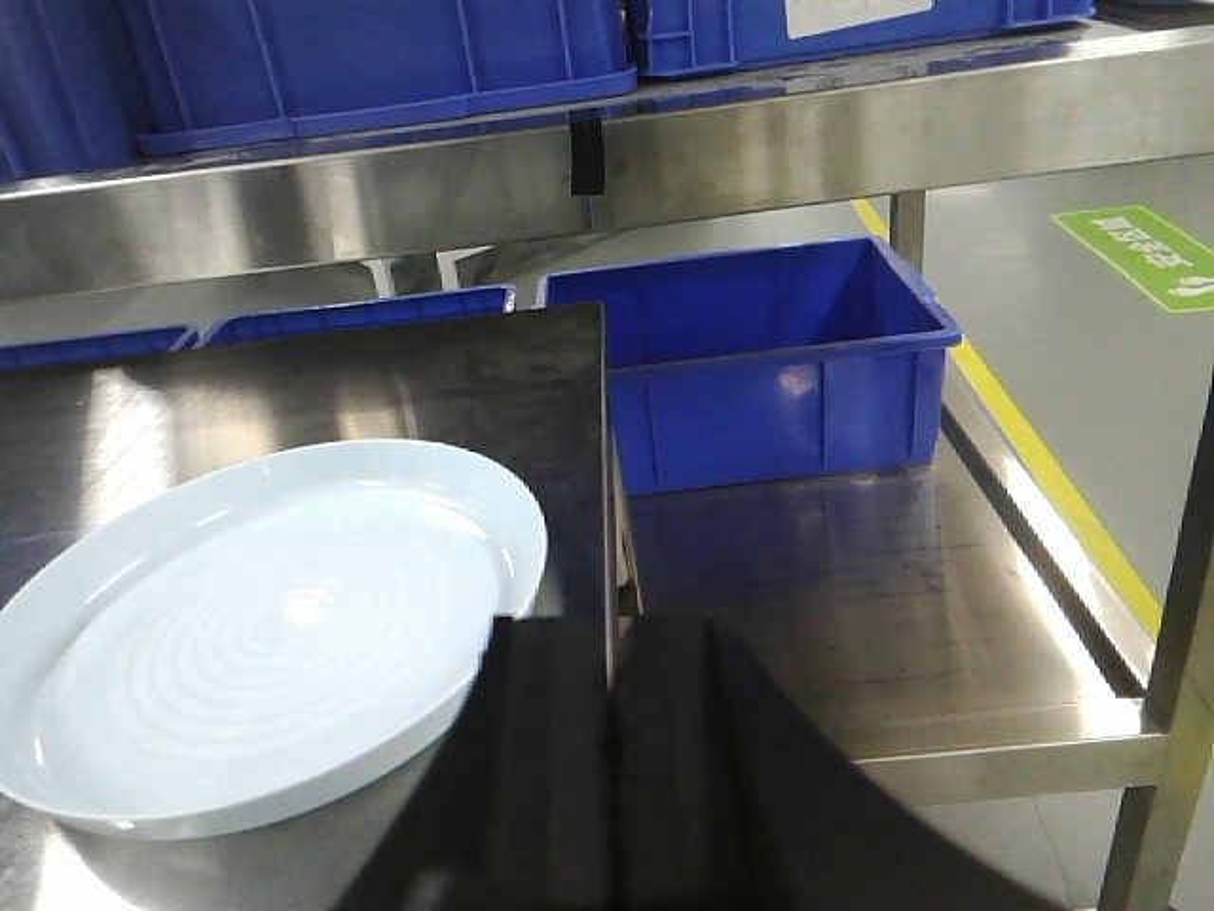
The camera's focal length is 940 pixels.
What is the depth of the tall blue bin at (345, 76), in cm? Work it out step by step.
Real size ≈ 34.1 cm
Opposite edges: (147, 76), (634, 76)
Apparent size = 634 − 147 = 487 px
Distance = focal length × real size ÷ apparent size = 940 × 34.1 ÷ 487 = 65.8 cm
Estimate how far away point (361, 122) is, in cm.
67.3
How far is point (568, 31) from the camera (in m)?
0.66
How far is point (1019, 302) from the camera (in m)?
2.08
